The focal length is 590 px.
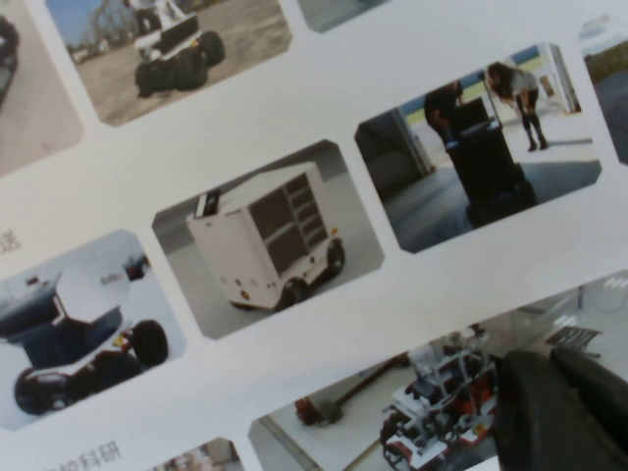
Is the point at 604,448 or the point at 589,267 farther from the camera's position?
the point at 589,267

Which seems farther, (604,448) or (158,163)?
(158,163)

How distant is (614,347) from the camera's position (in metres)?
0.124

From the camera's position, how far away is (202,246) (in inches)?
4.78

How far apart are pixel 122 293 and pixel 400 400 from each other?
6.2 centimetres

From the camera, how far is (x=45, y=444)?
0.126 meters

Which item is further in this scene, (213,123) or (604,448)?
(213,123)

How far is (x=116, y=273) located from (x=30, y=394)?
0.103 ft

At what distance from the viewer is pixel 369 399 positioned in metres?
0.126

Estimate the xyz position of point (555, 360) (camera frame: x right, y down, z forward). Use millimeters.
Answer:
(43, 21, 104)

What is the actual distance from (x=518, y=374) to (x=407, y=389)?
31mm

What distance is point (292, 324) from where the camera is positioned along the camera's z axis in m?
0.123

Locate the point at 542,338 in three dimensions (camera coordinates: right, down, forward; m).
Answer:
(0.048, 0.020, 0.125)

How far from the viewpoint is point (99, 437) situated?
0.126 m

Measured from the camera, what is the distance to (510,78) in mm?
115

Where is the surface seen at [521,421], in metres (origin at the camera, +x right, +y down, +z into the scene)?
(0.034, 0.029, 0.097)

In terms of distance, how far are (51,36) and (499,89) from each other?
0.088 m

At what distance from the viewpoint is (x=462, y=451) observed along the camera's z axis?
0.418ft

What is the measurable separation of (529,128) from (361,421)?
0.069 m

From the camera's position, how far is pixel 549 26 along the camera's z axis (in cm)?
11.3

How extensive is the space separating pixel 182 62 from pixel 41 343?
0.211 ft
